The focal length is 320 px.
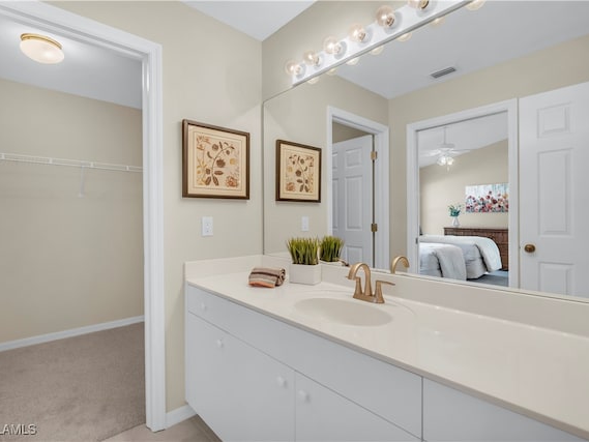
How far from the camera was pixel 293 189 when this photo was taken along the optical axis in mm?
2014

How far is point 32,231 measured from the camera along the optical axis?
9.42ft

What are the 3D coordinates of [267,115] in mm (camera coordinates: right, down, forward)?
(-179, -702, 2126)

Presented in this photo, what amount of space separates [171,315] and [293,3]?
1.89 m

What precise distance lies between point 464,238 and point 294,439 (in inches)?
36.9

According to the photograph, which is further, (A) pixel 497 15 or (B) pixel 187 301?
(B) pixel 187 301

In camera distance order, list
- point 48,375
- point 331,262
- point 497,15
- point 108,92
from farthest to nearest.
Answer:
point 108,92 → point 48,375 → point 331,262 → point 497,15

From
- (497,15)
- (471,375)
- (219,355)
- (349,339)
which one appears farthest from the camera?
(219,355)

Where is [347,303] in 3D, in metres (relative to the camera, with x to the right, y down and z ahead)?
(0.23, 0.35, 1.37)

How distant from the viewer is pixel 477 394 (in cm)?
63

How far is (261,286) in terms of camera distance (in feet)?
5.26

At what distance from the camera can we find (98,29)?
154 cm

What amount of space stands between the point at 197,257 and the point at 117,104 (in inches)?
94.7

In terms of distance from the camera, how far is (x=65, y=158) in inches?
119

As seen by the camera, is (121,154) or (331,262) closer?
(331,262)

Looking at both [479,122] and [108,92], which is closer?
[479,122]

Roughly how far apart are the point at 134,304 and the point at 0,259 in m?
1.21

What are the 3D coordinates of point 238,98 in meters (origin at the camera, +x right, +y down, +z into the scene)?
(-0.36, -0.78, 2.05)

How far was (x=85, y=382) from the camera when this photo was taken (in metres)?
2.20

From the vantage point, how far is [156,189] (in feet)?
5.58

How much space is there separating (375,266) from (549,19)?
3.61ft

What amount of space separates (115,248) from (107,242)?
0.10m

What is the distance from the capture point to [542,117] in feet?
3.32
